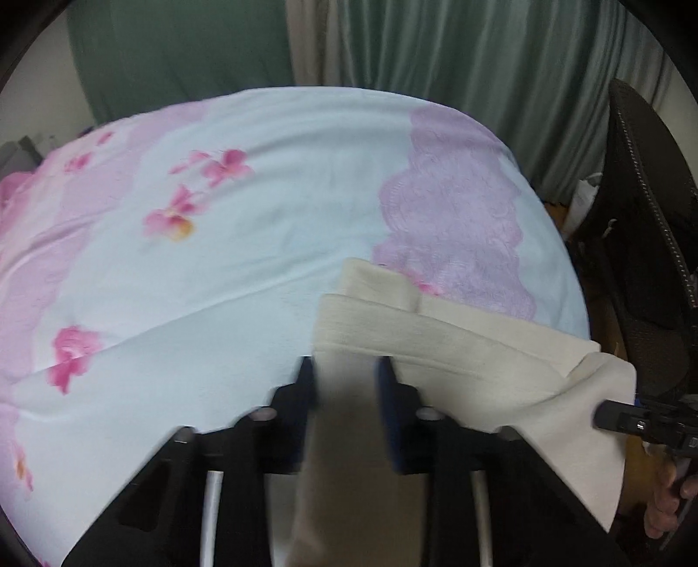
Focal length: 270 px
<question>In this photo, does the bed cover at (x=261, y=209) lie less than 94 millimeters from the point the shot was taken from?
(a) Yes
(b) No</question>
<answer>b</answer>
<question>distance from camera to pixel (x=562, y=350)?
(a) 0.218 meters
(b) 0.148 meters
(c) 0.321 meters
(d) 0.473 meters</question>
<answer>b</answer>
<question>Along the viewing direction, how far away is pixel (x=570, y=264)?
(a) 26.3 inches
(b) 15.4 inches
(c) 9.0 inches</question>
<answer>c</answer>
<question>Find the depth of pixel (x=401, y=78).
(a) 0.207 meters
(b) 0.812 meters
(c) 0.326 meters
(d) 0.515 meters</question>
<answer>b</answer>
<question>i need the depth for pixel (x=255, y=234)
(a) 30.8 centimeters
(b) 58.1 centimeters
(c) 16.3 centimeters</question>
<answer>c</answer>
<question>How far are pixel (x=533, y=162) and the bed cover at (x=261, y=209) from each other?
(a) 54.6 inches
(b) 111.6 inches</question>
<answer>a</answer>
